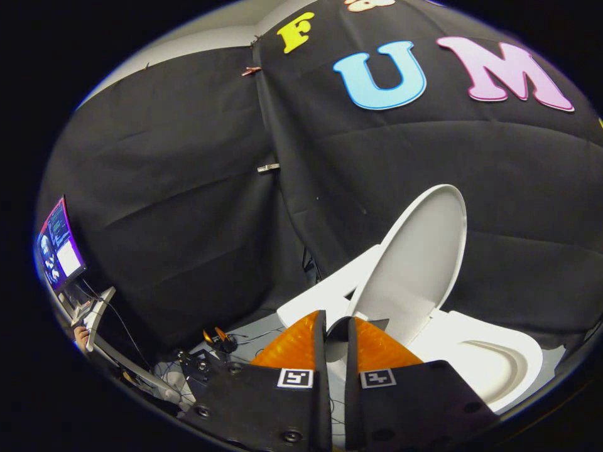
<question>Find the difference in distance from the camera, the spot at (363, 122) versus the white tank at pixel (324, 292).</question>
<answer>19.3 cm.</answer>
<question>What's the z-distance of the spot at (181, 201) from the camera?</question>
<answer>83.0 cm.</answer>
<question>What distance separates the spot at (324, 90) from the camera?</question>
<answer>70.5 cm.</answer>
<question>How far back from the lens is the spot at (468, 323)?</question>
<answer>32.6 cm.</answer>
